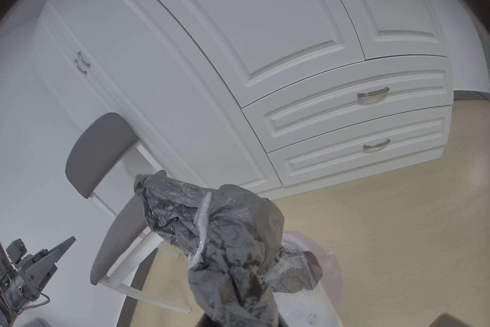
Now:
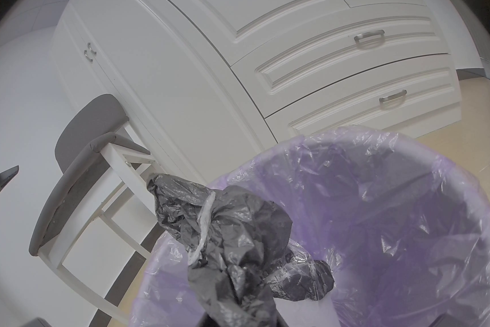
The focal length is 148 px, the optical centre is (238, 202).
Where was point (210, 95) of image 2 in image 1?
[222, 129]
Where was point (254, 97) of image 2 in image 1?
[260, 137]
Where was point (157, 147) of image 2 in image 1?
[168, 163]
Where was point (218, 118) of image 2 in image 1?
[227, 148]
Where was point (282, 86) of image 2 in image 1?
[285, 131]
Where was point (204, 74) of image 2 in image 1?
[216, 111]
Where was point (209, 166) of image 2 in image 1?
[217, 181]
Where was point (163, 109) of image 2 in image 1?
[175, 134]
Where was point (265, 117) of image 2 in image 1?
[267, 152]
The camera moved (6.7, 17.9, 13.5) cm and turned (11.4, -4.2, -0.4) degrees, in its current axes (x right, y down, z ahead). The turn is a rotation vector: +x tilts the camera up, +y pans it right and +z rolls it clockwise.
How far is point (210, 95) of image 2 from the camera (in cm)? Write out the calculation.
In image 1: (222, 129)
Lens distortion: too large to triangulate
Depth ≈ 39.2 cm
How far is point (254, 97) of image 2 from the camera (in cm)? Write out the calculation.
In image 1: (260, 137)
Lens distortion: too large to triangulate
Depth ≈ 37.3 cm
